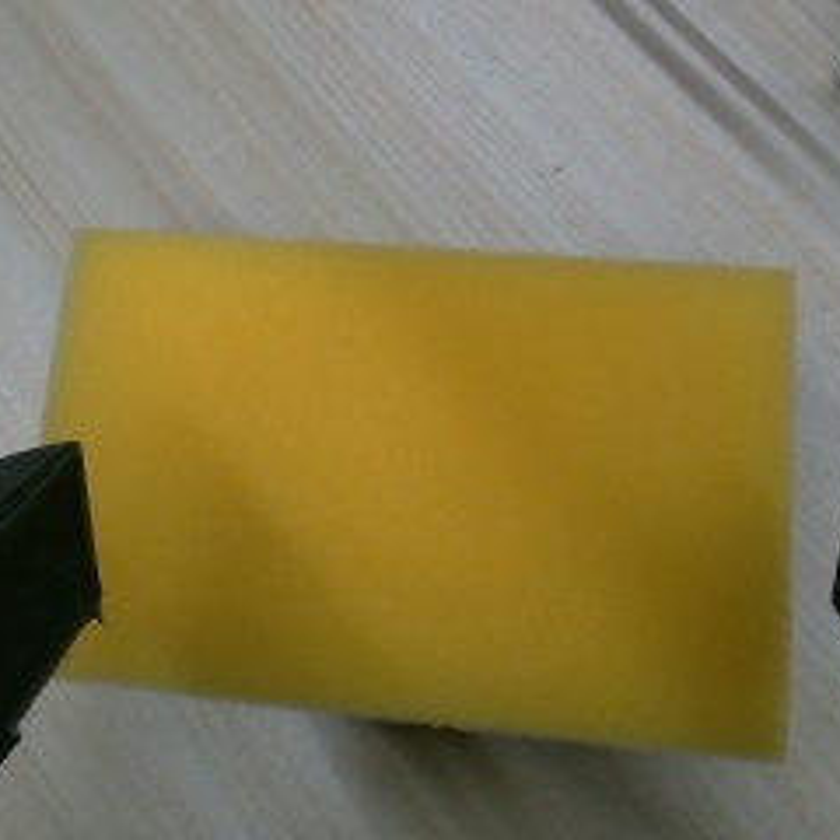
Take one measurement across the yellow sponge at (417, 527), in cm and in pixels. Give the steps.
True size ≈ 7.1 cm
Opposite edges: (406, 719), (434, 251)
Size in the image = √((434 - 406)² + (719 - 251)²) = 469 px
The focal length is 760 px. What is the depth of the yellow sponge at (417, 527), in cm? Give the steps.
Depth = focal length · true size / size in the image = 760 · 7.1 / 469 = 11.5 cm
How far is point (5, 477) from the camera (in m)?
0.078
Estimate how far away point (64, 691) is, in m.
0.140
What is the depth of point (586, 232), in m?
0.148
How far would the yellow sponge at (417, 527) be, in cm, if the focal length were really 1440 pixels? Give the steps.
Depth = focal length · true size / size in the image = 1440 · 7.1 / 469 = 21.8 cm
